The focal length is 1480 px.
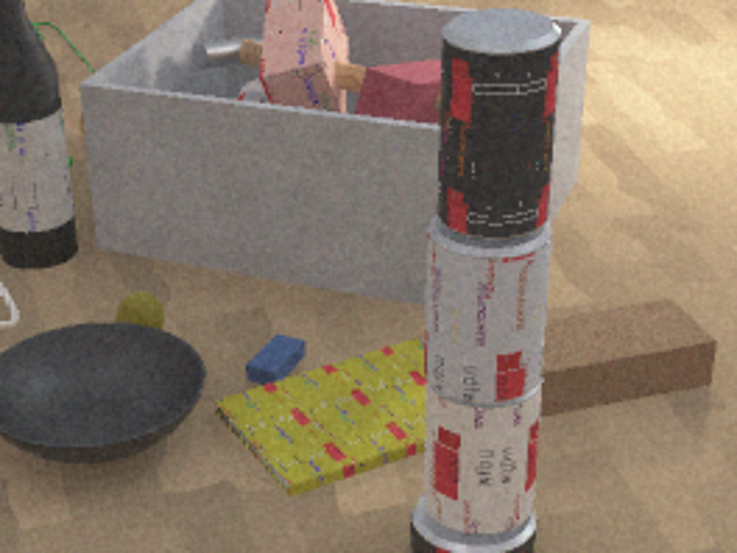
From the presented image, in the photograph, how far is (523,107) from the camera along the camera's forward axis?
84.7cm

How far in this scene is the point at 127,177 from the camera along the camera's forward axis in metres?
1.385

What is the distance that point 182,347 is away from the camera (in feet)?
3.905

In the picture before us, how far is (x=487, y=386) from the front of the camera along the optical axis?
92.3 centimetres

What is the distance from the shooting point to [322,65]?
4.523ft

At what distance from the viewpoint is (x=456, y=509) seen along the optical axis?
38.73 inches

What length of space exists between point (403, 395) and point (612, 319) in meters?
0.184

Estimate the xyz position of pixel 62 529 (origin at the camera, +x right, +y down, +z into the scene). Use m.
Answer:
(-0.221, 0.183, 1.051)

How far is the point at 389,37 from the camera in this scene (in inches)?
61.07

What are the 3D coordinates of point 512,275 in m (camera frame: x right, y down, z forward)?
(0.084, 0.000, 0.888)

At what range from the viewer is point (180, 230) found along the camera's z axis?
139.2 cm

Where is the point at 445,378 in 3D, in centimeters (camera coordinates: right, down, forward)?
(4.8, 6.4, 93.2)

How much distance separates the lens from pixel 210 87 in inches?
63.16
